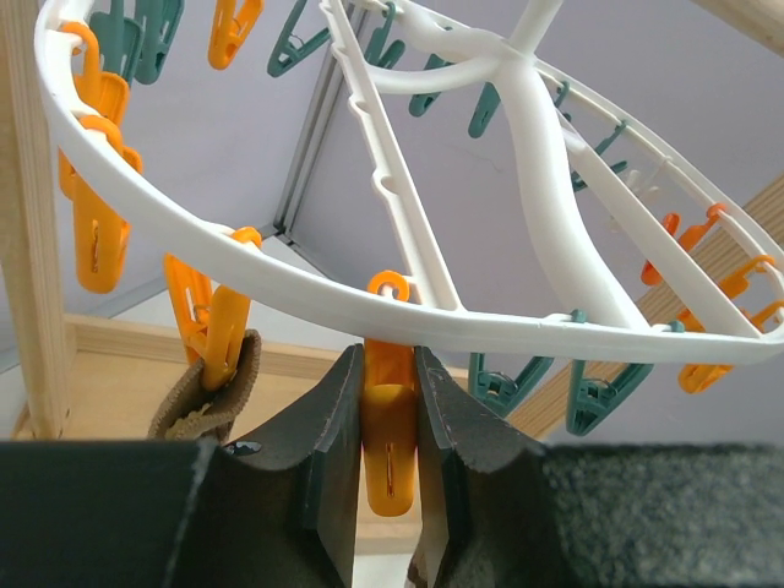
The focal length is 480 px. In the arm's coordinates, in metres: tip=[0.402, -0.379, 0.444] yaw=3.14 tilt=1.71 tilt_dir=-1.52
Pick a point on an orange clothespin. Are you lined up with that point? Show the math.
Orange clothespin: pixel (194, 315)
Spot straight below the gripper: (389, 356)
Gap right in the image ≈ -0.061 m
Gap up in the image ≈ 0.017 m
Image right, in the arm's axes = (cos(yaw), sin(yaw)) = (cos(3.14), sin(3.14)) = (-1.000, 0.002)
Image up, in the arm's axes = (-sin(yaw), cos(yaw)) = (-0.002, -1.000)
Move = gap right × image right + gap up × image up = -0.061 × (-1.000, 0.002) + 0.017 × (-0.002, -1.000) = (0.061, -0.017) m
Target = tip + move = (0.402, -0.379) + (0.061, -0.017) = (0.463, -0.396) m
Length of the move = √(0.061² + (-0.017)²) = 0.063 m
Lined up (within 0.02 m)? 0.063 ≥ 0.02, so no
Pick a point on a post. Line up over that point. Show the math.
Post: pixel (28, 244)
Spot straight below the gripper: (389, 356)
Gap right in the image ≈ -0.184 m
Gap up in the image ≈ 0.140 m
Image right, in the arm's axes = (cos(yaw), sin(yaw)) = (cos(3.14), sin(3.14)) = (-1.000, 0.002)
Image up, in the arm's axes = (-sin(yaw), cos(yaw)) = (-0.002, -1.000)
Move = gap right × image right + gap up × image up = -0.184 × (-1.000, 0.002) + 0.140 × (-0.002, -1.000) = (0.184, -0.140) m
Target = tip + move = (0.402, -0.379) + (0.184, -0.140) = (0.586, -0.519) m
Length of the move = √(0.184² + (-0.140)²) = 0.231 m
Lined up to begin with (within 0.02 m)? 0.231 ≥ 0.02, so no
